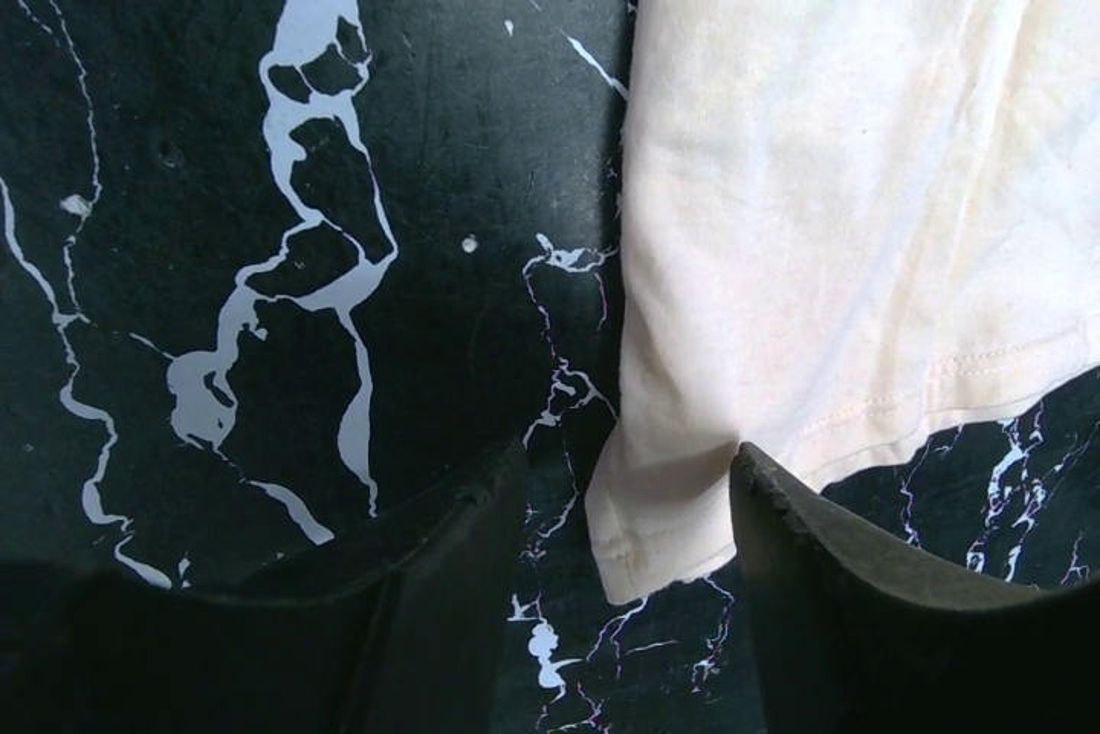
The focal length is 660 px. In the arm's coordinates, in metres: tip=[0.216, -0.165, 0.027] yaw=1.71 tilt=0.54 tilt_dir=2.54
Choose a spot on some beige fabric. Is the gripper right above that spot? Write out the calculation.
Beige fabric: at (920, 167)
Where the gripper would land: (619, 443)
Error right in the image ≈ 0.075 m
Error up in the image ≈ 0.057 m
Image right, in the arm's axes = (cos(yaw), sin(yaw)) = (cos(1.71), sin(1.71)) = (-0.139, 0.990)
Image up, in the arm's axes = (-sin(yaw), cos(yaw)) = (-0.990, -0.139)
Move = error right × image right + error up × image up = 0.075 × (-0.139, 0.990) + 0.057 × (-0.990, -0.139) = (-0.067, 0.066) m
New position = tip + move = (0.216, -0.165) + (-0.067, 0.066) = (0.149, -0.099) m
Length of the move = √((-0.067)² + 0.066²) = 0.094 m
Lined up (within 0.02 m)? 0.094 ≥ 0.02, so no
